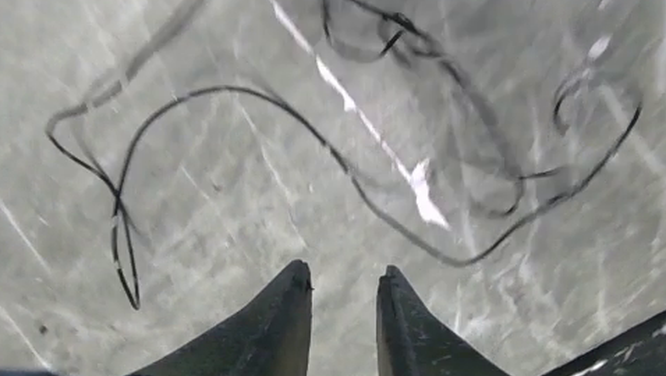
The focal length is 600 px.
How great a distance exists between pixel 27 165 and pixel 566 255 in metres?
0.220

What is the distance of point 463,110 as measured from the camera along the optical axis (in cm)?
22.3

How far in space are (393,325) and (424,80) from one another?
13.4cm

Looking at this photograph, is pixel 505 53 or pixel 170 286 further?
pixel 170 286

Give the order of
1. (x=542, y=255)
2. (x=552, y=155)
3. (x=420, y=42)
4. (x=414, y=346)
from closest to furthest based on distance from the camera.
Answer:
(x=414, y=346)
(x=420, y=42)
(x=552, y=155)
(x=542, y=255)

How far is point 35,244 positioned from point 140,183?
0.173ft

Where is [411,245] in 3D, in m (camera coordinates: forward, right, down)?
(0.250, 0.033, 0.024)

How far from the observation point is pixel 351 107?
0.222 m

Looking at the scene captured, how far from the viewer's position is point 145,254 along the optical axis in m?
0.250

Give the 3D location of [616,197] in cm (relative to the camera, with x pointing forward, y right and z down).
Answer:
(24.1, 11.7, 0.4)

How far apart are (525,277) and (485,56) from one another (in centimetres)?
10.3

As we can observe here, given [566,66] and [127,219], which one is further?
[127,219]

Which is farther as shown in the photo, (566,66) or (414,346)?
(566,66)

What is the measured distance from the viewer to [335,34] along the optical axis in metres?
0.209

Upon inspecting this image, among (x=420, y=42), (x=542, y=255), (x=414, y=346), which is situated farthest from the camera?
(x=542, y=255)

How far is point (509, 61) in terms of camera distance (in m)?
0.215

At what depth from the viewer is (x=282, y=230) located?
246 mm

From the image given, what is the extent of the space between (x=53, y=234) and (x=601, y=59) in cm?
22.1

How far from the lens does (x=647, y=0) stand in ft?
0.673

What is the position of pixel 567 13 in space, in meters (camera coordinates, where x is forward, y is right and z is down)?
(0.207, 0.082, -0.061)

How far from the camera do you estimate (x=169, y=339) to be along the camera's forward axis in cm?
27.1

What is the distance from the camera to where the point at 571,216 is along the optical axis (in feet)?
0.807

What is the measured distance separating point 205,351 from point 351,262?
0.167 metres
